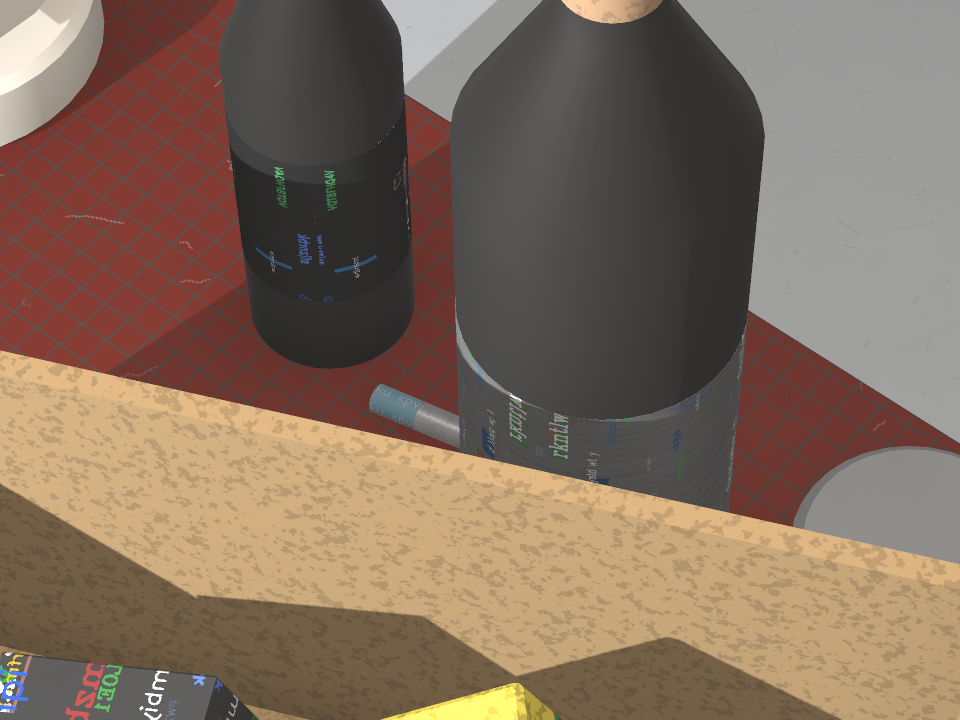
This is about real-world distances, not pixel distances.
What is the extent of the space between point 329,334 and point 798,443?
0.169 metres

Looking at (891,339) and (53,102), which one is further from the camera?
(891,339)

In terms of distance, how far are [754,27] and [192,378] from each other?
104.0 centimetres

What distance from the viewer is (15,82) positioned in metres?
1.128

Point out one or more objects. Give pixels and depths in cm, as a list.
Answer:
- battery [416,414]: 106.7 cm

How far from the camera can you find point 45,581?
3.206ft

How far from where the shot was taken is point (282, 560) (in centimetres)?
92.5

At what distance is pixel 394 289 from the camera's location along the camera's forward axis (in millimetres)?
1072

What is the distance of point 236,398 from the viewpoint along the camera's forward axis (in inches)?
42.67

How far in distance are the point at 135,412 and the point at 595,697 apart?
17.3 cm

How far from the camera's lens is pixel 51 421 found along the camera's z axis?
89.6 cm

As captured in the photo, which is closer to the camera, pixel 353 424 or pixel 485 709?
pixel 485 709

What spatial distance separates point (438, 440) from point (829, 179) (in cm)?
95.4

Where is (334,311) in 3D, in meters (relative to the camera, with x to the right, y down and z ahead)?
(-0.051, -0.017, 1.063)

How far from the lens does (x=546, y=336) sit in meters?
0.861

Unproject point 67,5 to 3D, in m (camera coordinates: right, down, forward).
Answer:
(-0.155, -0.133, 1.147)

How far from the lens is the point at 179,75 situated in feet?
3.846

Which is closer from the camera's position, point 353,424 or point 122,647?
point 122,647
